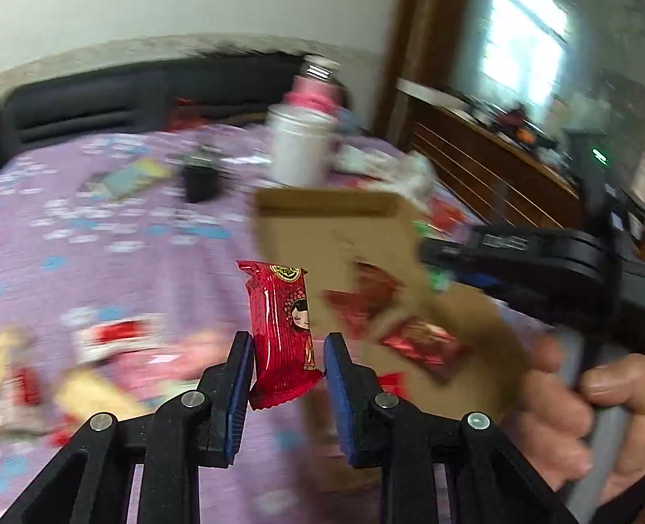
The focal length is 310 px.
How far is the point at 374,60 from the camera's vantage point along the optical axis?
5.197 ft

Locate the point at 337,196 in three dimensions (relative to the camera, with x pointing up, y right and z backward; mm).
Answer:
(80, 20, -374)

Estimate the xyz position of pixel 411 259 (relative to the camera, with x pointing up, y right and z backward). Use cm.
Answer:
(0.3, 10.7, -36.0)

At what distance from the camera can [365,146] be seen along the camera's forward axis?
2.097ft

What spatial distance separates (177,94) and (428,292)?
1331mm

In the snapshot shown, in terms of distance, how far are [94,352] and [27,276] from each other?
0.502ft

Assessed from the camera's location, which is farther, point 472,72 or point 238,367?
point 472,72

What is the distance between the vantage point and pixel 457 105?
1.145 metres

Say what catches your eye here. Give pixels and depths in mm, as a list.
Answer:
- cardboard tray [342,226]: 377 mm
- purple floral tablecloth [41,266]: 228 mm
- red snack packet [284,331]: 114 mm

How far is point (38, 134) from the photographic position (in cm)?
85.1

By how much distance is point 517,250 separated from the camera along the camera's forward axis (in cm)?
12.2

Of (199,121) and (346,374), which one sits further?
(199,121)

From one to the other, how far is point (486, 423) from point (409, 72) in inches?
64.01

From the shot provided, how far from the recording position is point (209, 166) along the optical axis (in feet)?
1.150

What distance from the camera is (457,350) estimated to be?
0.769 feet

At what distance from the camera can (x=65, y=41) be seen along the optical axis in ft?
2.677

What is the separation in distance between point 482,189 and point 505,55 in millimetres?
709

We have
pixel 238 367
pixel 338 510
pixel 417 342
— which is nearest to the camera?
pixel 238 367
